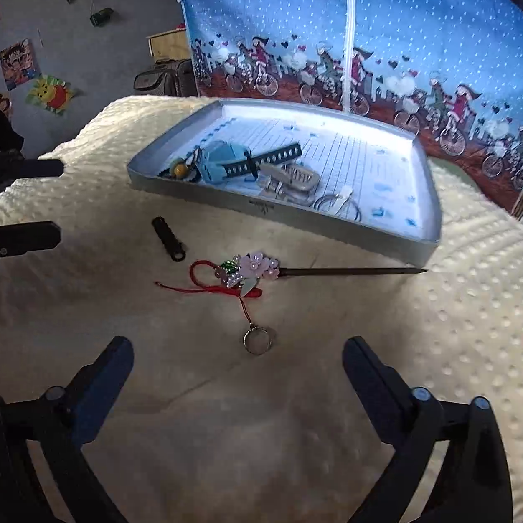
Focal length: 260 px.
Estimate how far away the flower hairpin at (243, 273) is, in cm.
21.3
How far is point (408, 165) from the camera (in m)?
0.285
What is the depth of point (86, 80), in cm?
140.1
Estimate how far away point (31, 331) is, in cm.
16.9
